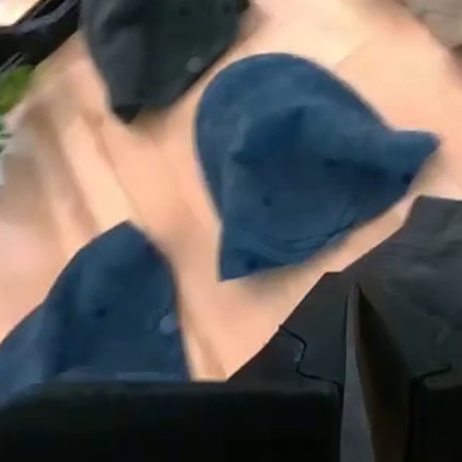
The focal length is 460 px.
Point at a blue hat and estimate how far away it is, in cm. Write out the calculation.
Pixel: (308, 162)
Opposite edges: (206, 174), (428, 133)
Size in pixels = √((428 − 206)² + (174 − 133)²) = 226 px
Real size ≈ 19.1 cm
Distance from the camera = focal length × real size / size in pixels = 460 × 19.1 / 226 = 38.9 cm
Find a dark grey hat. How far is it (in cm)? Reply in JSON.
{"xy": [160, 10], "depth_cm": 48.6}
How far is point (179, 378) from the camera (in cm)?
36.7
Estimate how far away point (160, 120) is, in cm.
47.8
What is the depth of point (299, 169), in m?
0.369
